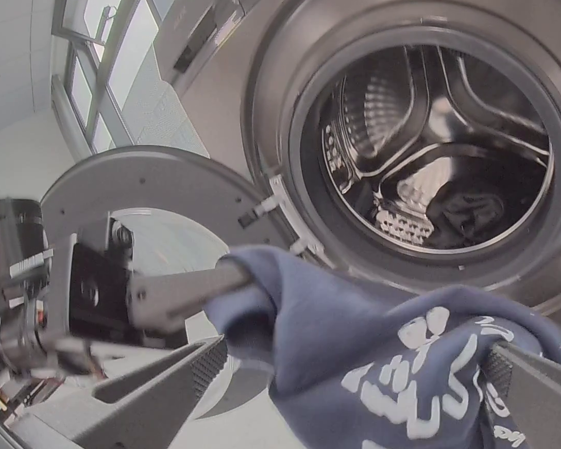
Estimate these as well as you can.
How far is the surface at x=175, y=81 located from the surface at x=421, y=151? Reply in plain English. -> It comes to 18.6 inches.
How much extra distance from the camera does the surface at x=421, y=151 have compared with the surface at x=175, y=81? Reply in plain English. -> I'd say 3.5 inches.
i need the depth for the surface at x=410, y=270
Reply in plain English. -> It's 13.5 inches away.
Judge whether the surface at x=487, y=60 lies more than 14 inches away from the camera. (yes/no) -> No
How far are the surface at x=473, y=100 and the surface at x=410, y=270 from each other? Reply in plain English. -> Best guess: 12.8 inches.
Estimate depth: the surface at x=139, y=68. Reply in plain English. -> The depth is 70.3 inches.
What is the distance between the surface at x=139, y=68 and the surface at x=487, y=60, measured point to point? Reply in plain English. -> About 91.0 inches.
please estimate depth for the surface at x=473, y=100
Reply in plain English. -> Roughly 14.1 inches from the viewpoint.
